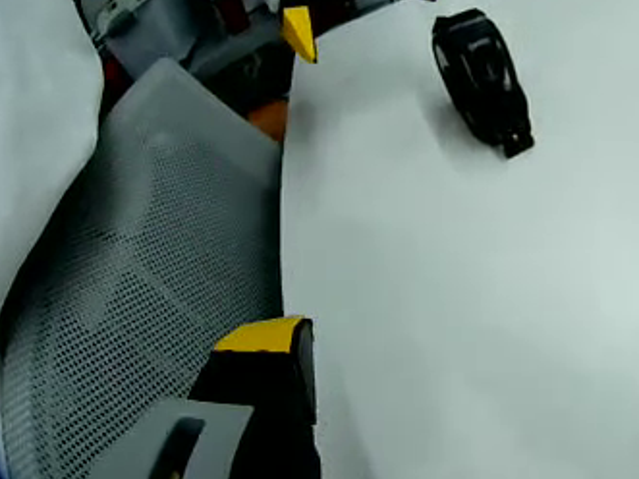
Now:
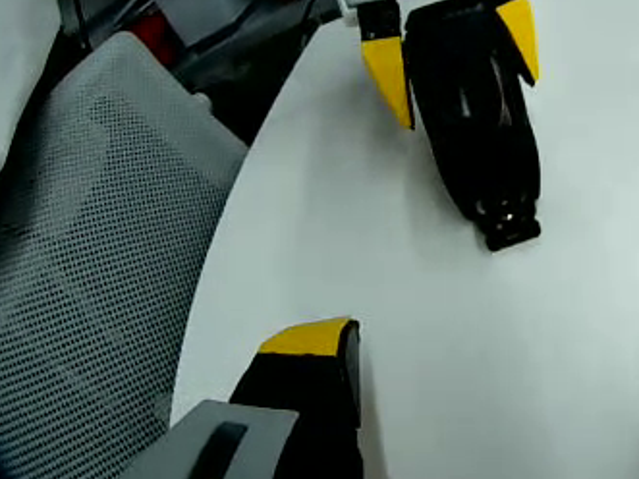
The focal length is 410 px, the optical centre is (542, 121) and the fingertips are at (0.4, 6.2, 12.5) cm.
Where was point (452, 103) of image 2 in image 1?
[481, 74]
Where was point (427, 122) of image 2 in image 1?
[453, 93]
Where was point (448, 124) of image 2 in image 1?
[476, 89]
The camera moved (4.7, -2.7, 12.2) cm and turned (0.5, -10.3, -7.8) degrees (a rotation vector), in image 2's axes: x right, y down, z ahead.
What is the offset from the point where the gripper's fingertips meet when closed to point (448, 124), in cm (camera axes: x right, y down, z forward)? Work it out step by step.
Same point in image 1: (476, 89)
Lens distortion: small
Corrected for the turn = (476, 89) rotated by (-0.5, 10.3, 7.8) degrees = (555, 89)
Parallax in x = 555 - 448 = 107 px
Pixels from centre = 555 - 542 = 13 px
Depth = (focal length * move right - pixels from centre * move ahead) / parallax = (410 * 4.7 - 13 * 12.2) / 107 = (1927 - 158.6) / 107 = 1768.4 / 107 = 16.5 cm
Right of the camera = (x - centre x) * depth / focal length = (448 - 542) * 16.5 / 410 = -3.8 cm
Down from the camera = (y - centre y) * depth / focal length = (124 - 121) * 16.5 / 410 = 0.1 cm
From the fingertips = (right, down, depth) - fingertips = (-3.8, 0.1, 16.5) - (0.4, 6.2, 12.5) = (-4.2, -6.1, 4.0) cm
Would the fingertips close on that exact spot? no
